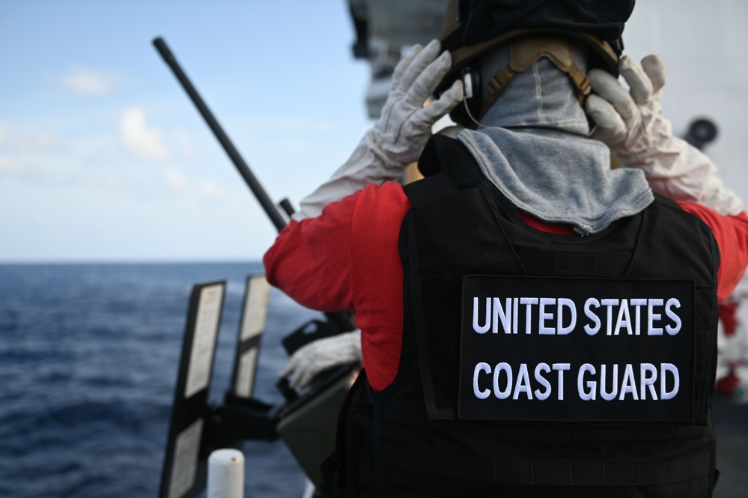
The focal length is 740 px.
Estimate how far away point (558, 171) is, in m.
0.92
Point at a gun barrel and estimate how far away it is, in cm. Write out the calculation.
Location: (236, 160)
Edge pixels: (156, 39), (349, 329)
Span in pixels = sqrt((349 - 156)^2 + (329 - 39)^2) = 348 px
True span: about 75.8 cm
Distance from the camera = focal length * true span / span in pixels = 740 * 75.8 / 348 = 161.2 cm
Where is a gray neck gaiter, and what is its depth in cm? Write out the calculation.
Location: (550, 152)
Edge pixels: (480, 68), (613, 221)
Span in pixels = sqrt((613 - 480)^2 + (221 - 68)^2) = 203 px
True span: about 25.3 cm
Distance from the camera = focal length * true span / span in pixels = 740 * 25.3 / 203 = 92.2 cm
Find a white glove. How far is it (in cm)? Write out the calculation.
Location: (393, 128)
Edge pixels: (300, 219), (450, 55)
Span in pixels = sqrt((450 - 300)^2 + (219 - 55)^2) = 222 px
True span: about 33.2 cm
Distance from the camera = focal length * true span / span in pixels = 740 * 33.2 / 222 = 110.7 cm
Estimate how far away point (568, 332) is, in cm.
86.7
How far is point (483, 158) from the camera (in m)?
0.91
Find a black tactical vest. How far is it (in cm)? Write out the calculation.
Location: (540, 355)
Edge pixels: (358, 382), (714, 337)
Span in pixels = sqrt((714 - 358)^2 + (382 - 337)^2) = 359 px
True span: about 42.1 cm
Distance from the camera = focal length * true span / span in pixels = 740 * 42.1 / 359 = 86.8 cm
